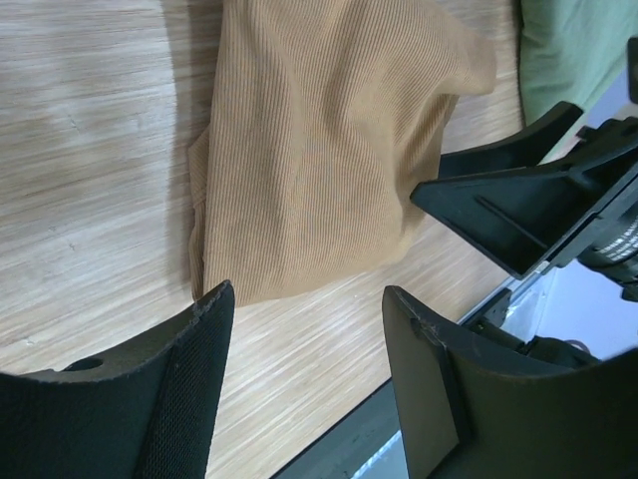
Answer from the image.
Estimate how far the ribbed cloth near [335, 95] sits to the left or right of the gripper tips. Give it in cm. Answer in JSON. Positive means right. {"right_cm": 1.2}
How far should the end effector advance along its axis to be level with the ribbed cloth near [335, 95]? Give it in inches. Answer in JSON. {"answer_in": 4.0}
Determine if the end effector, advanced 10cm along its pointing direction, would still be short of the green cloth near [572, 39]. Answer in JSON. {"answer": true}
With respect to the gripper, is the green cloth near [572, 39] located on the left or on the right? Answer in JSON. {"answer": "right"}
